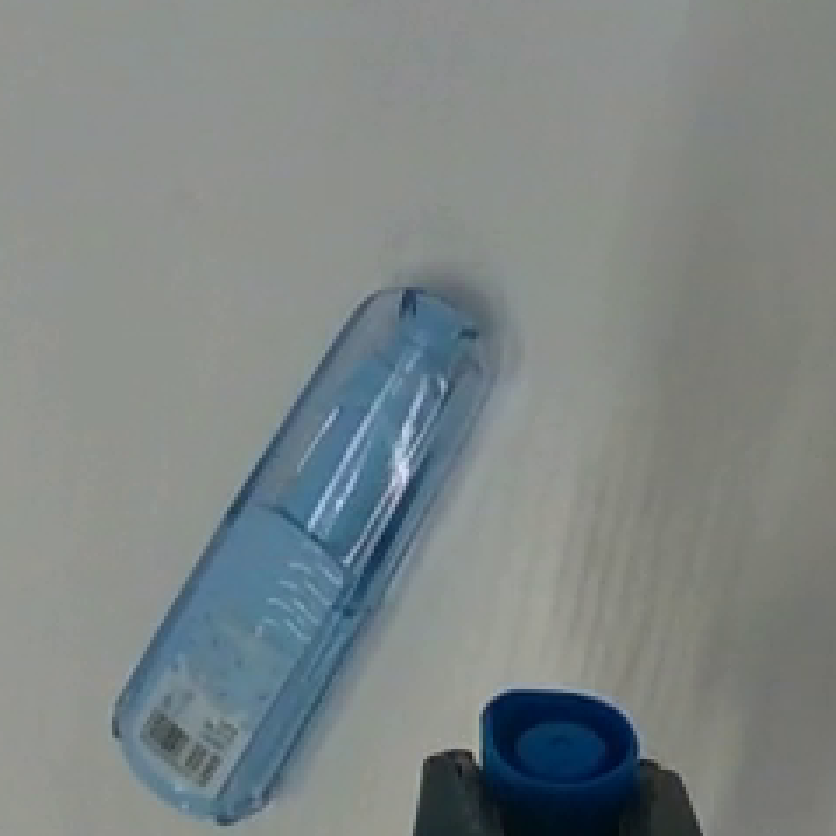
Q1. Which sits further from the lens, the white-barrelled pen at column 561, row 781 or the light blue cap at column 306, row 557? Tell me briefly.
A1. That would be the light blue cap.

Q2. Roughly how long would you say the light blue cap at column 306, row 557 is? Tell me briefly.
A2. Probably 85 millimeters.

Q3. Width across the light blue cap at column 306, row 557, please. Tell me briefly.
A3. roughly 25 millimeters

